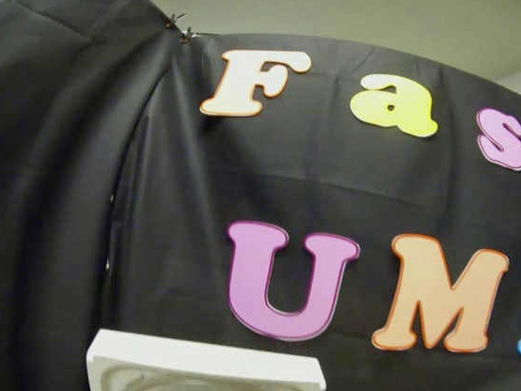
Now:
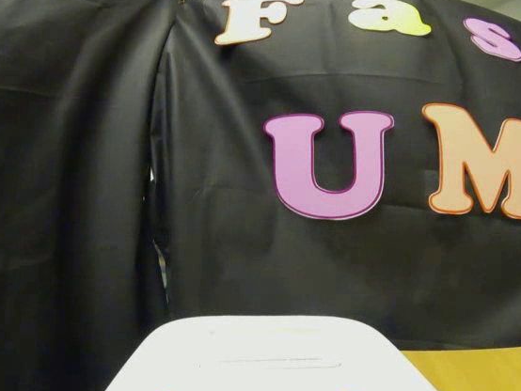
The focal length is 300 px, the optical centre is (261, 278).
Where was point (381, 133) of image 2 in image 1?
[343, 263]
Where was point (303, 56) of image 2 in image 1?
[287, 150]
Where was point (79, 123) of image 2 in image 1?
[39, 205]
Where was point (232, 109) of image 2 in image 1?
[200, 200]
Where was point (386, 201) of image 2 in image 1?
[332, 330]
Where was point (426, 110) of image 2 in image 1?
[396, 242]
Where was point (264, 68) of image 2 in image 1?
[243, 156]
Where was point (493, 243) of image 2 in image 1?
[429, 368]
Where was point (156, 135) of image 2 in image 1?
[118, 221]
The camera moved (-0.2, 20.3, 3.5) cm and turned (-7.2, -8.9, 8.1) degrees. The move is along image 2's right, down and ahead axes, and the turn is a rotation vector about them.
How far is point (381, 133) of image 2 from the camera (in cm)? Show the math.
Match in image 1: (343, 263)
Lens distortion: too large to triangulate
Depth by eye ≈ 54.3 cm
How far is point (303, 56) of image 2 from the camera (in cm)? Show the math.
Match in image 1: (287, 150)
Lens distortion: too large to triangulate
Depth by eye ≈ 54.2 cm
